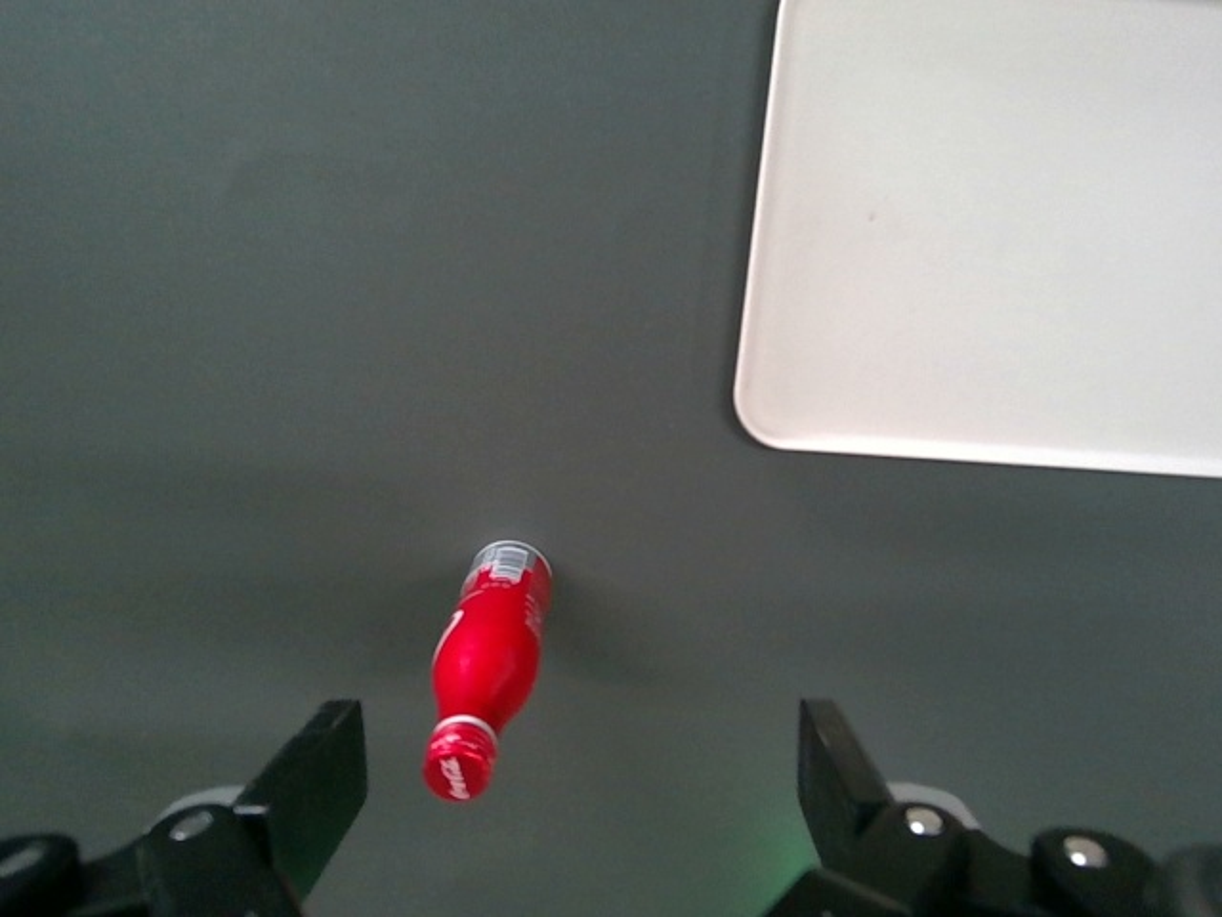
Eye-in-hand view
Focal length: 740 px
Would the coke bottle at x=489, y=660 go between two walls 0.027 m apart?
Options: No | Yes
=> No
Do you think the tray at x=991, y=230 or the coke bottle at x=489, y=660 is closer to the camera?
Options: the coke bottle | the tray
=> the coke bottle
